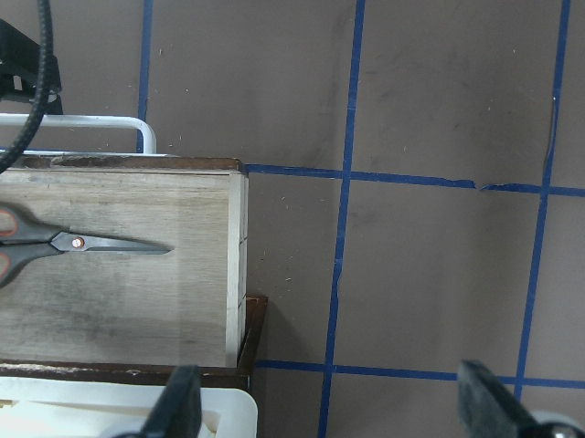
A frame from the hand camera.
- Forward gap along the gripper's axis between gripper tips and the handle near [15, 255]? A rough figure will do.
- 0.18m
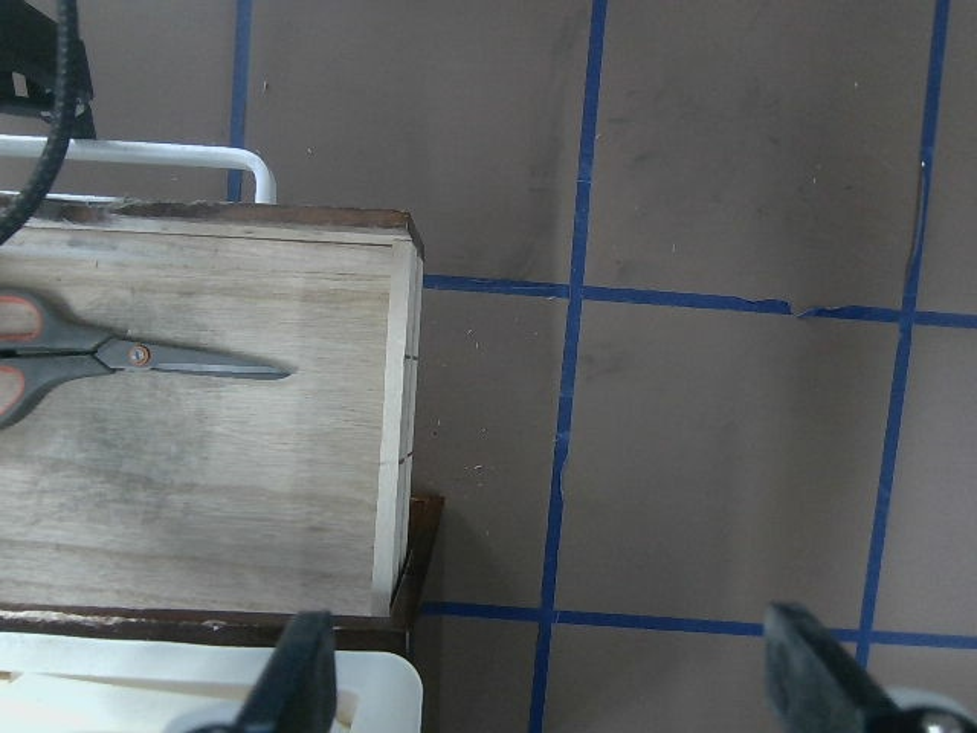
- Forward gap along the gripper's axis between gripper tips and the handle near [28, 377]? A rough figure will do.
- 0.16m
